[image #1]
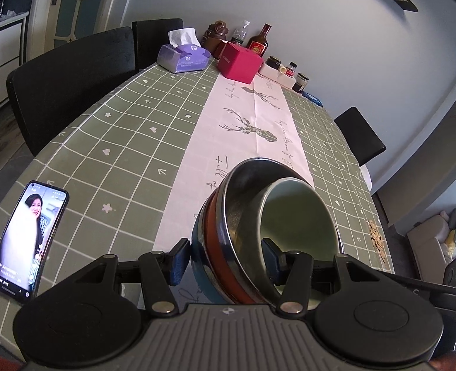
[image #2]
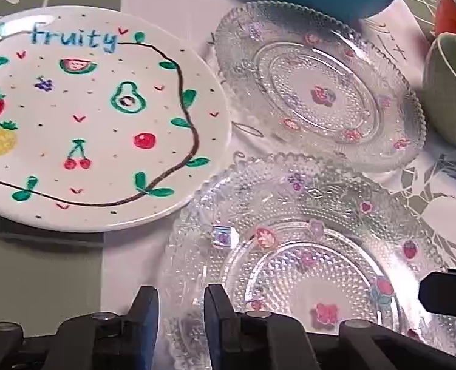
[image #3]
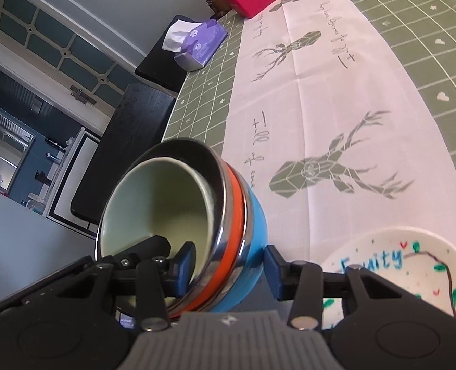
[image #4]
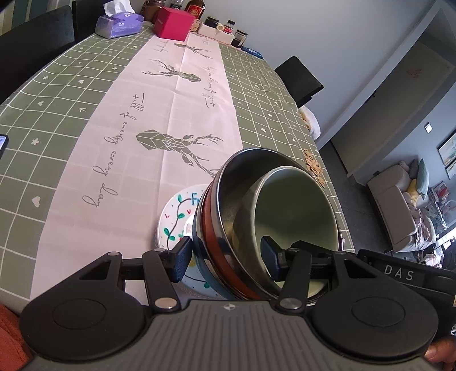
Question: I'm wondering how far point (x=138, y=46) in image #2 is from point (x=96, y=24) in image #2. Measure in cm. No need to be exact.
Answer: 3

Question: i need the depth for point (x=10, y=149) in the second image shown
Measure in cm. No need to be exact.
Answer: 18

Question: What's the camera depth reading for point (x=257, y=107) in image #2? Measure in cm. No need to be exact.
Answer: 26

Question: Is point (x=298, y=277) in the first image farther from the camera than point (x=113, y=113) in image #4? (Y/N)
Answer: N

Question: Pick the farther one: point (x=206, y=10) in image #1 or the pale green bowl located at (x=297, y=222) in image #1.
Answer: point (x=206, y=10) in image #1

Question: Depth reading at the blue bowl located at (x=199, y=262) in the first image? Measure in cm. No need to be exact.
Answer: 13

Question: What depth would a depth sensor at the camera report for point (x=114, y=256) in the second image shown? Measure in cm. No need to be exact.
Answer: 18

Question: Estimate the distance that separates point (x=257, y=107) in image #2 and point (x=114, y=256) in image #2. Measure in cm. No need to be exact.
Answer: 13

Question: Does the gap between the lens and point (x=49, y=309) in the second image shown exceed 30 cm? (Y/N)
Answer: N

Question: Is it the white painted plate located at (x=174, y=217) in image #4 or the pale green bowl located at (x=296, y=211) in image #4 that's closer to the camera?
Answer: pale green bowl

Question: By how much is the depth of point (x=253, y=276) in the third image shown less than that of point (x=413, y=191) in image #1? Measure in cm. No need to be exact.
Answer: 179

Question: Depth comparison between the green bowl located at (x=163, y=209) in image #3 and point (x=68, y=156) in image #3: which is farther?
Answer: point (x=68, y=156) in image #3

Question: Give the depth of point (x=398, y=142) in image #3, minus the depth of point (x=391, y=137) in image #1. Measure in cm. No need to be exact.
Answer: -99

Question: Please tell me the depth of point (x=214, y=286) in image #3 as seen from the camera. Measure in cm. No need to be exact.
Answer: 12

